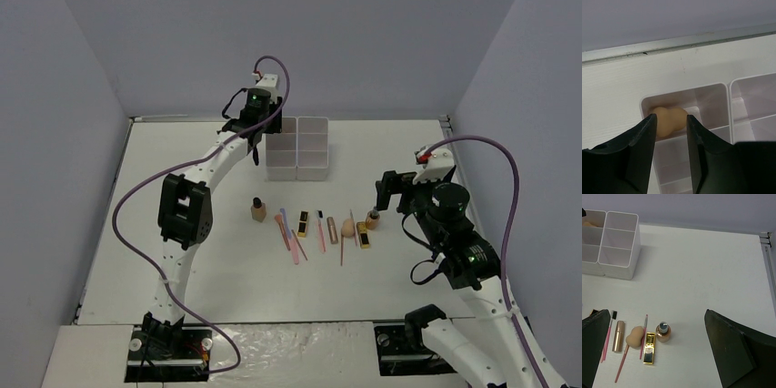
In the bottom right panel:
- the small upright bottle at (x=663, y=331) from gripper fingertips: 8 in
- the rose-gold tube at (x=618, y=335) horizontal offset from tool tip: 4 in left
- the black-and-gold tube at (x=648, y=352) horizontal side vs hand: left
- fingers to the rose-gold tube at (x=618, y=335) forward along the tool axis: 4 in
